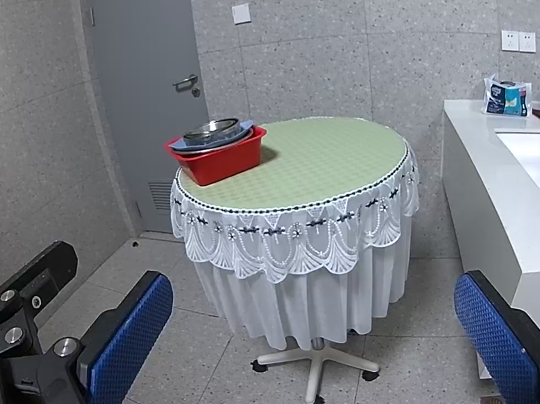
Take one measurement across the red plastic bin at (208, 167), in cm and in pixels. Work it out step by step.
True span ≈ 24.2 cm
Edges: (179, 163), (260, 151)
Apparent span = √((260 - 179)² + (163 - 151)²) = 82 px
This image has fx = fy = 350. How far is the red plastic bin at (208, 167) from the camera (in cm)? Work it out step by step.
Distance = focal length × true span / apparent span = 350 × 24.2 / 82 = 103.3 cm
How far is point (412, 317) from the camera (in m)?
1.782
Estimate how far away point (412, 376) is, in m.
1.429
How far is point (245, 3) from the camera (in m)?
1.766
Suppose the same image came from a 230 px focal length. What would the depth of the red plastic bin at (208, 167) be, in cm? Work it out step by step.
Distance = focal length × true span / apparent span = 230 × 24.2 / 82 = 67.9 cm
